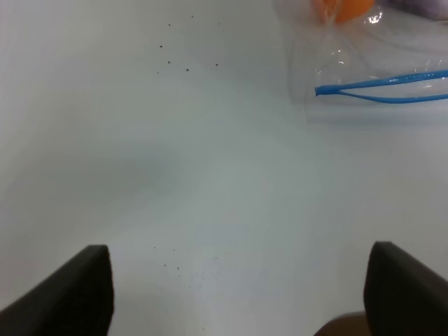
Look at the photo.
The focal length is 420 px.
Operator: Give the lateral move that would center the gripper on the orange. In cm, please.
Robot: 10.1 right
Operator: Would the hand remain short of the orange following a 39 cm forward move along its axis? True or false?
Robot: false
